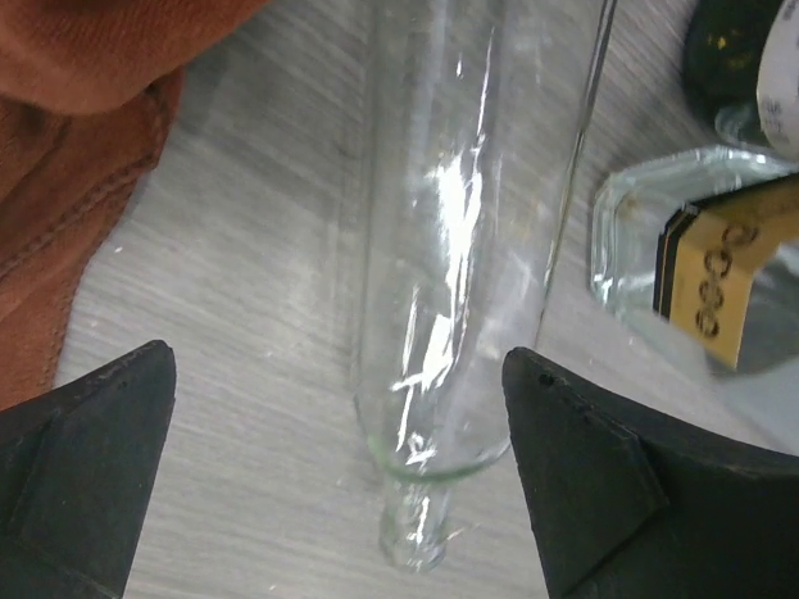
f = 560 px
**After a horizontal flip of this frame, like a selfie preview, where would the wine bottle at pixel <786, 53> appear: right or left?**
left

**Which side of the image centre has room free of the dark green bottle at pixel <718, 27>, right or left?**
left

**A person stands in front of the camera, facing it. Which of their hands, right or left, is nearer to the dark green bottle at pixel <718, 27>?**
left

